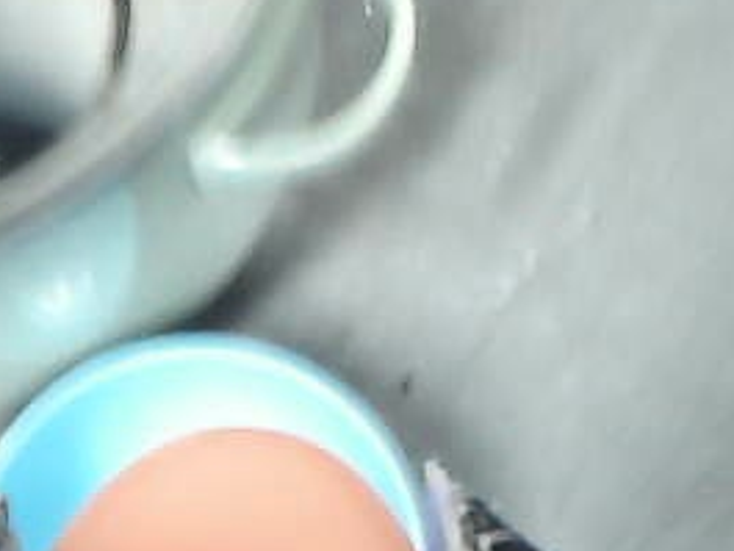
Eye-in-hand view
farther item, the blue plate located at (156, 402) vs the surface at (319, 292): surface at (319, 292)
Euclidean distance the blue plate located at (156, 402) to the surface at (286, 541) (centimeters): 24.8
range the surface at (278, 303) to the surface at (563, 34) (centimeters): 13.7
distance between the surface at (361, 167) and the surface at (679, 267) (centimeters): 10.7
